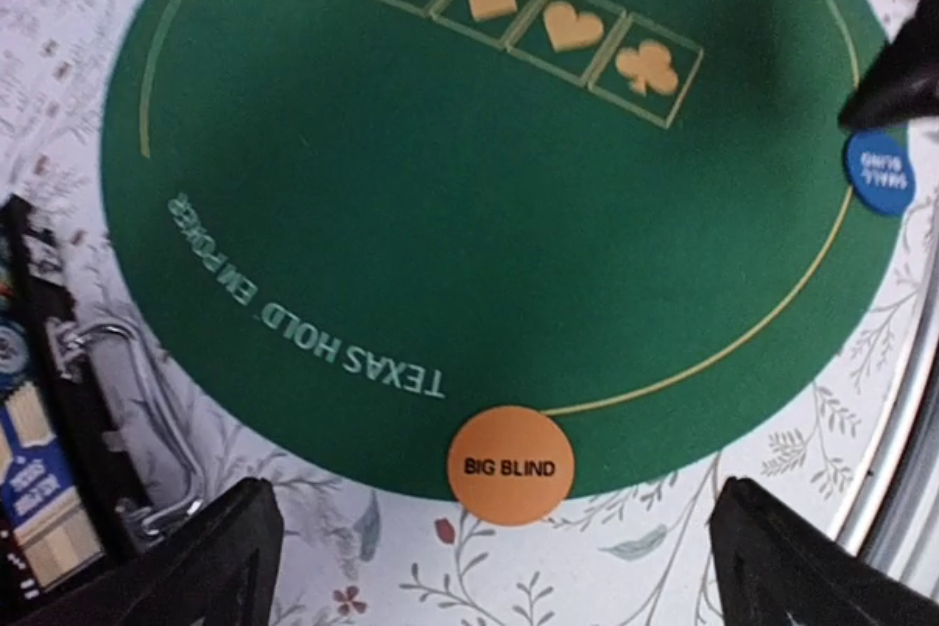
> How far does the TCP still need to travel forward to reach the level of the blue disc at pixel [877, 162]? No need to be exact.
16 centimetres
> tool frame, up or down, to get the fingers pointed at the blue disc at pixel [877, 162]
up
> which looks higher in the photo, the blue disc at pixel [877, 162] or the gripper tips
the blue disc at pixel [877, 162]
